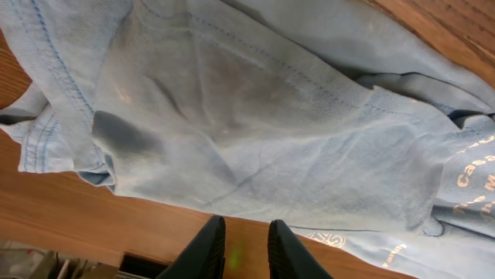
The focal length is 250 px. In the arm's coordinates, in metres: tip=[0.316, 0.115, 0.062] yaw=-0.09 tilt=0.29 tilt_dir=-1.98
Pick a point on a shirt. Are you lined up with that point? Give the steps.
Shirt: at (255, 116)
Spot straight below the gripper: (258, 119)
Error right in the image ≈ 0.000 m
Error up in the image ≈ 0.016 m
Image right, in the arm's axes = (cos(yaw), sin(yaw)) = (cos(-0.09), sin(-0.09)) = (0.996, -0.090)
Image up, in the arm's axes = (-sin(yaw), cos(yaw)) = (0.090, 0.996)
Move = error right · image right + error up · image up = 0.000 · (0.996, -0.090) + 0.016 · (0.090, 0.996) = (0.001, 0.016) m
New position = tip + move = (0.316, 0.115) + (0.001, 0.016) = (0.317, 0.131) m
Length of the move = √(0.001² + 0.016²) = 0.016 m
Lined up (within 0.02 m)? 0.016 < 0.02, so yes
